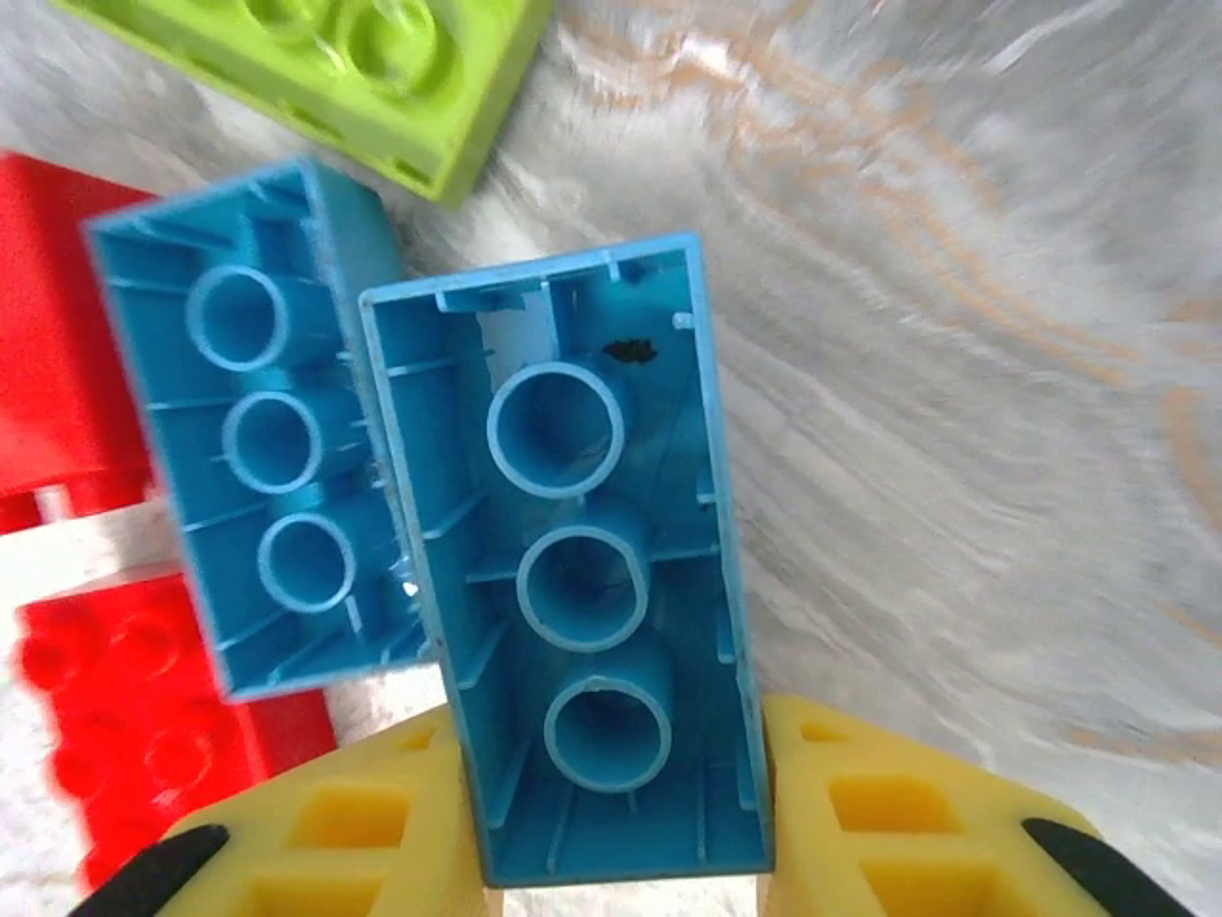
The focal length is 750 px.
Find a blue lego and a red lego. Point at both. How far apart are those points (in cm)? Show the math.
Blue lego: at (235, 277), depth: about 9.2 cm
Red lego: at (69, 428), depth: about 8.8 cm
Difference across the image: about 2.6 cm
Depth difference = 9.2 - 8.8 = 0.4 cm
Total distance = sqrt(difference across the image^2 + depth difference^2) = sqrt(2.6^2 + 0.4^2) = 2.6 cm
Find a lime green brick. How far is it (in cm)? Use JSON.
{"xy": [405, 85], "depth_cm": 9.7}
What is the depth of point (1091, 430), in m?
0.101
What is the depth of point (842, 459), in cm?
10.6
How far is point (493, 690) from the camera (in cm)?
8.7
